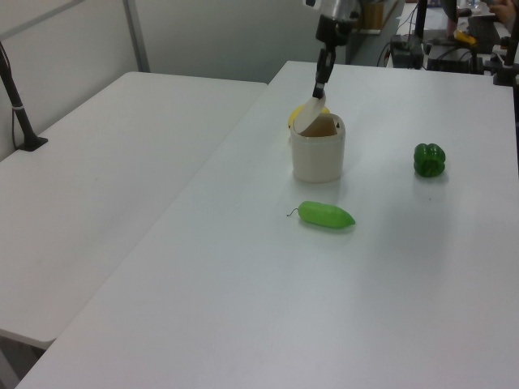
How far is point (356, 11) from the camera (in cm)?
104.6
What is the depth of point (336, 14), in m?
1.038
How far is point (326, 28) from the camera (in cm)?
106.4
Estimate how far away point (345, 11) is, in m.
1.034
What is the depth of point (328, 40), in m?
1.070
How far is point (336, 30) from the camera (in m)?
1.059
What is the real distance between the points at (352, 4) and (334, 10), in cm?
3.8
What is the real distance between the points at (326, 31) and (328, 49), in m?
0.039
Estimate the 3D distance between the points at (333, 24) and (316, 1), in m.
0.068
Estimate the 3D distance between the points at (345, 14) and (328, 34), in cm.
5.4
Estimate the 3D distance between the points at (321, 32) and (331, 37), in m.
0.025
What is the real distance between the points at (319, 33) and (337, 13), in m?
0.060
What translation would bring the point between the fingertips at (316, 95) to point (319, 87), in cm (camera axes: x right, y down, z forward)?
0.5, -1.2, -2.3
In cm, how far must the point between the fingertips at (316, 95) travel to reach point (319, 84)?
2.9
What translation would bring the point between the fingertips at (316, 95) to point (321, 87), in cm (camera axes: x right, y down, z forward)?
0.8, -1.4, -2.5
